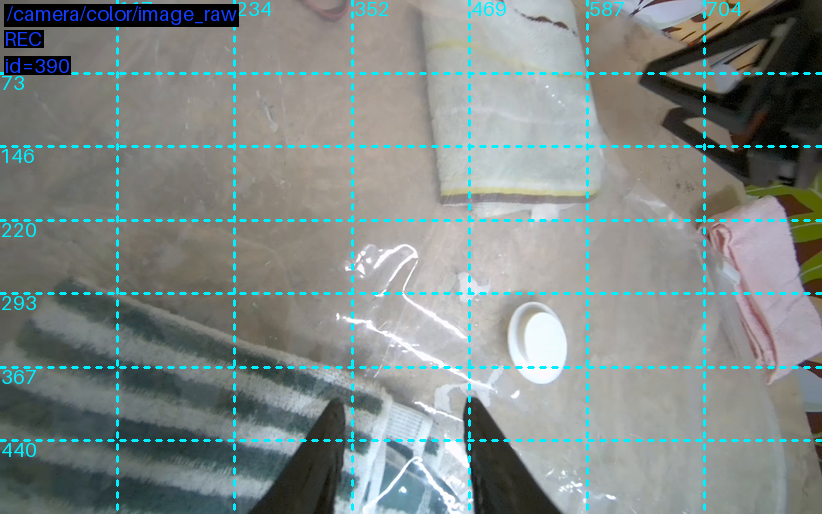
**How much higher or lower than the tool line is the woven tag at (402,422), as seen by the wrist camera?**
64 mm down

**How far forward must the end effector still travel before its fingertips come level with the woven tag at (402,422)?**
41 mm

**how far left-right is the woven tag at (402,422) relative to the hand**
3 mm left

